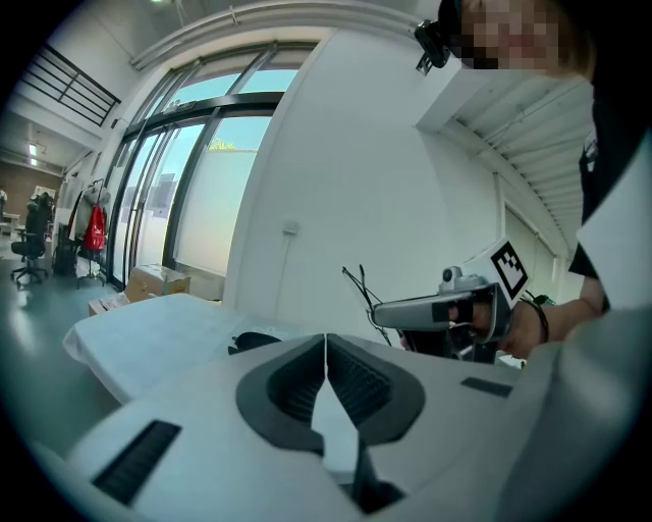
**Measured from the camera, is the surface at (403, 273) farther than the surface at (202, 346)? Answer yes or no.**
yes

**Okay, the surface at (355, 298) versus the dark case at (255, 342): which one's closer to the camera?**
the dark case at (255, 342)

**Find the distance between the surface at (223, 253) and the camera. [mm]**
1292 mm

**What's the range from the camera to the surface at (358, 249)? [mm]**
978 mm

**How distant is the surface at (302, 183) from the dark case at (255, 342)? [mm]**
944 mm

